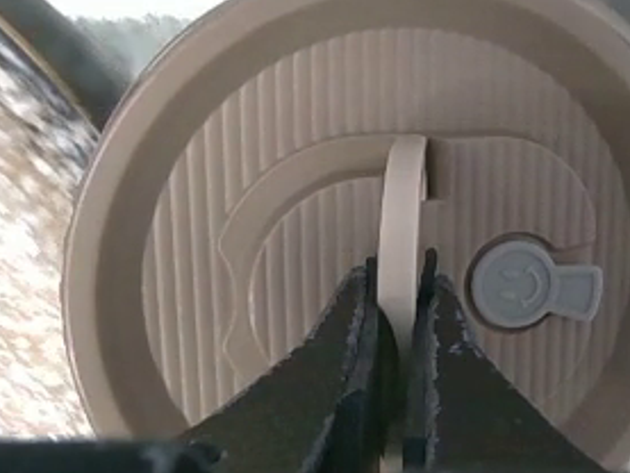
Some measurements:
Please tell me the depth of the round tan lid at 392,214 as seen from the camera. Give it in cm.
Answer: ~14.0cm
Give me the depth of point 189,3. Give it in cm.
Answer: ~24.5cm
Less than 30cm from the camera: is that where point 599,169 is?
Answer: yes
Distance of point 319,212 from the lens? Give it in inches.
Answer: ~6.0in
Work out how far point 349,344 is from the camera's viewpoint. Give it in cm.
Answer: ~10.8cm
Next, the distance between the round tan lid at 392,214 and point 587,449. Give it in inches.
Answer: ~2.4in
